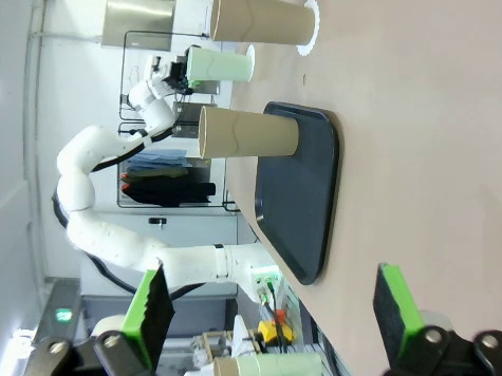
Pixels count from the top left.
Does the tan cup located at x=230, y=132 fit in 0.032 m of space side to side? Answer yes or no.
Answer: No
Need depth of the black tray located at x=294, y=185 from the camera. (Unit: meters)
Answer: Somewhere near 0.638 m.
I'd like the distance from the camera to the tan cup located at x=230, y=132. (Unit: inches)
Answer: 23.1 in.
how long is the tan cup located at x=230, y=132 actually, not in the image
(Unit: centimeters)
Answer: Somewhere around 16.2 cm.
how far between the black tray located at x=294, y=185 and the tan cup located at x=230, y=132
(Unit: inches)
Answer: 5.5 in or so.
